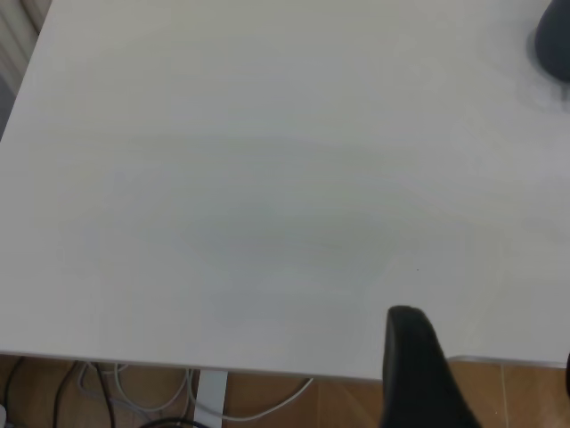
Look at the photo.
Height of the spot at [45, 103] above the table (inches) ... 0
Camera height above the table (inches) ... 18
